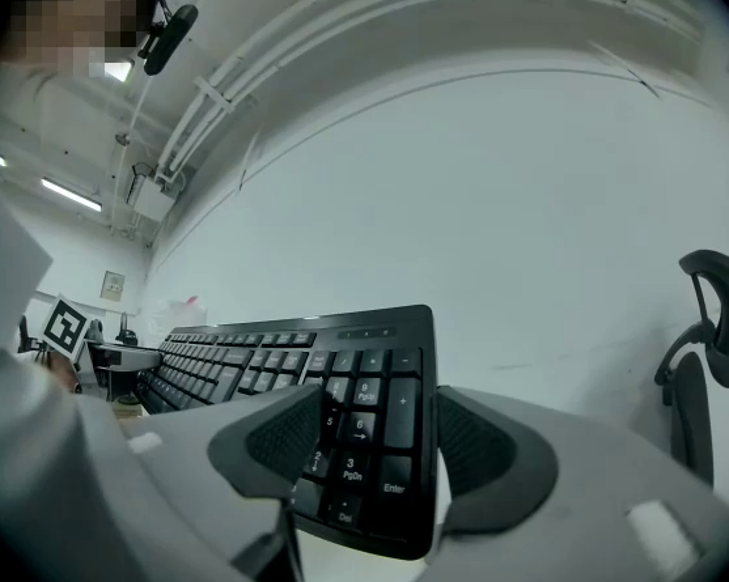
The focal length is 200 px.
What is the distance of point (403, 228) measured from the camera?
530 millimetres

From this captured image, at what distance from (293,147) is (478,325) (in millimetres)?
1252

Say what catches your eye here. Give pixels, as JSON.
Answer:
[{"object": "keyboard", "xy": [284, 347]}]

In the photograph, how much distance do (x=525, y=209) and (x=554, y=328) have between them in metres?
0.298

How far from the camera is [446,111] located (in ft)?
1.836

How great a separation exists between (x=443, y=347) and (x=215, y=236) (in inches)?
59.03

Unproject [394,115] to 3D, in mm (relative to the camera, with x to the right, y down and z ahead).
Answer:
(119, -750, 670)

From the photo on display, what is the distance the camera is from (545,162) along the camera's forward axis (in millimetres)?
375

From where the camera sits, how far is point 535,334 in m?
0.332

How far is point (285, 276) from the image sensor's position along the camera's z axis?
2.301 feet

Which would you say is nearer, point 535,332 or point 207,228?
point 535,332

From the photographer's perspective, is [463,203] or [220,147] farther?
[220,147]

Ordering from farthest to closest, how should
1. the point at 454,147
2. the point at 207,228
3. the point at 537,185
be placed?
the point at 207,228
the point at 454,147
the point at 537,185

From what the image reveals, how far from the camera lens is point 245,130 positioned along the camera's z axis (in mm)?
1685

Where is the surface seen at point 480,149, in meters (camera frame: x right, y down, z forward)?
(0.355, -0.438, 0.472)

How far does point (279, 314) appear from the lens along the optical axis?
672mm

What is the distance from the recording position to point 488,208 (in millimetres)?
433

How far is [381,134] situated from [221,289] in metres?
1.069
